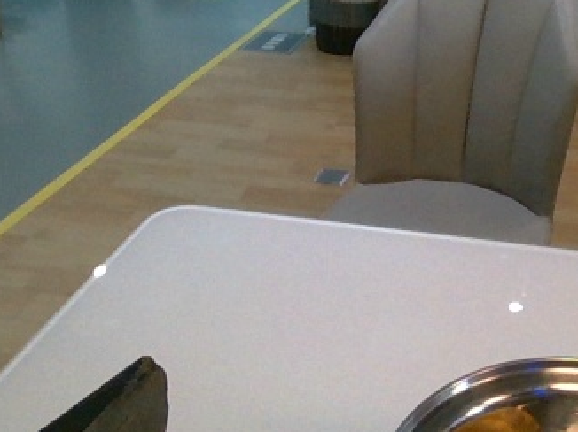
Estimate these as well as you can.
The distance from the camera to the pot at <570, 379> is 401 mm.
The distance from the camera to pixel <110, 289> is 766 mm.
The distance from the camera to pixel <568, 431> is 402 mm.
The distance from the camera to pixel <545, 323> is 672 mm.
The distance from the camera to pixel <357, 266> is 778 mm.
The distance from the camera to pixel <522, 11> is 1408 mm.
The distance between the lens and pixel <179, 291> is 759 mm.
